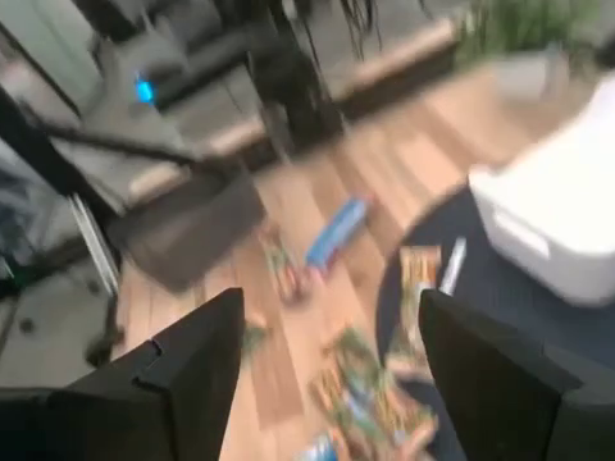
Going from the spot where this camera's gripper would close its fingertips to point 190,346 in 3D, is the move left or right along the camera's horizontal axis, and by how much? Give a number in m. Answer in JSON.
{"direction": "left", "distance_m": 0.027}

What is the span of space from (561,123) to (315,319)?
0.372 metres

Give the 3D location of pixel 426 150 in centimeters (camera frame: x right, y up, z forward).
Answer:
(15.8, 10.7, 56.4)

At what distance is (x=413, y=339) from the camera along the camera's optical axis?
372 millimetres

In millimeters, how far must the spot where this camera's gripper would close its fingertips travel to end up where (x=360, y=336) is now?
319

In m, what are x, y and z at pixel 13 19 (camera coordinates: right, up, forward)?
(-2.425, 1.739, 3.329)

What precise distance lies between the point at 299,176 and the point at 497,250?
31.2 cm

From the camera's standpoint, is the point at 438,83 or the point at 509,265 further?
the point at 438,83

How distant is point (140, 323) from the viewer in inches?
21.62

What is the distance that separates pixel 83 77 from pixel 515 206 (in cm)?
433.3

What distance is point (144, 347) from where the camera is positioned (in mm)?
72

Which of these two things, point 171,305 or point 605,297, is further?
point 171,305

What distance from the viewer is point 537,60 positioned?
49.8 centimetres

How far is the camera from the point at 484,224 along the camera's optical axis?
1.341 ft

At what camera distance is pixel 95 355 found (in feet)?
1.754

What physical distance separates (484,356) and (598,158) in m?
0.455

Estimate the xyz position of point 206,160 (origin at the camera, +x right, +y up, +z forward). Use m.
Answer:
(-0.156, 0.108, 0.641)

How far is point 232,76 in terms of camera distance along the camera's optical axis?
0.982 meters

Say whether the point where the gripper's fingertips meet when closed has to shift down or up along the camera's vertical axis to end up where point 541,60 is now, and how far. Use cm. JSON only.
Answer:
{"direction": "up", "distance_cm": 21.9}

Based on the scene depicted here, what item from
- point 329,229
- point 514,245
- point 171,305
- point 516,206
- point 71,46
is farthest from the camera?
point 71,46

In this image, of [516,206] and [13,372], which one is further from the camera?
[13,372]

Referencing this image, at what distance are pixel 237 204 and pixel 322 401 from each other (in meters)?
0.283

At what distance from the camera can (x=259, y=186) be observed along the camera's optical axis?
0.657m

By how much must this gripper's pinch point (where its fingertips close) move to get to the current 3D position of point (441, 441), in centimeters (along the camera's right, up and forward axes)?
(9.9, -14.6, 21.9)

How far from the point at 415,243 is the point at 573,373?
1.343 ft

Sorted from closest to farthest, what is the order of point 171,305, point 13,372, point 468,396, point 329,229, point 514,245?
point 468,396, point 514,245, point 329,229, point 171,305, point 13,372

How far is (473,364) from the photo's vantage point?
0.264 ft
